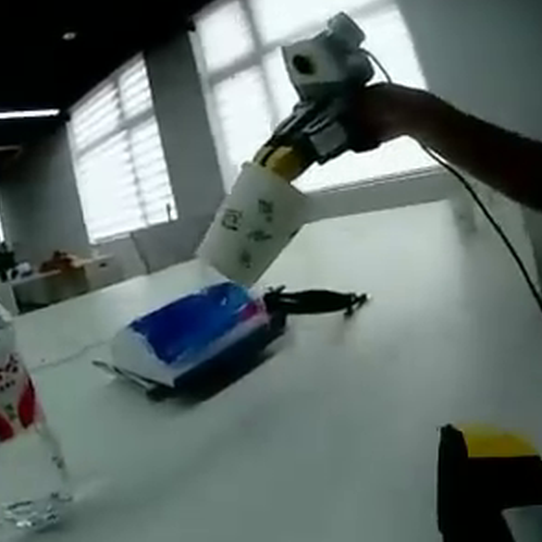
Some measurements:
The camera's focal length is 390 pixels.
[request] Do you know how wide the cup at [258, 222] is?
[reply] 5.8 cm
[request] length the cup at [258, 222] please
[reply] 8.5 cm
